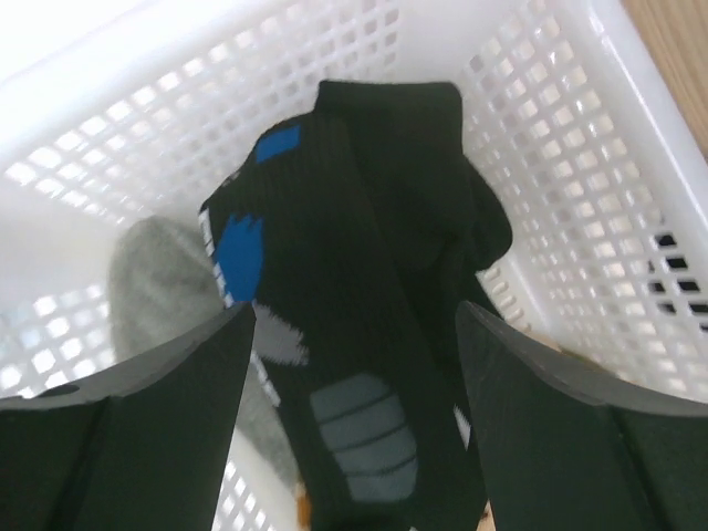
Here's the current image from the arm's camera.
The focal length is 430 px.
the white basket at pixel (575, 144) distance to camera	18.1 cm
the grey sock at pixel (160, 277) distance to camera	21.3 cm
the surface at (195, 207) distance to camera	22.5 cm
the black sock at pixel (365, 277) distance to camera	19.2 cm
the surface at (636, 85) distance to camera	15.2 cm
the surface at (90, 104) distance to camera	14.5 cm
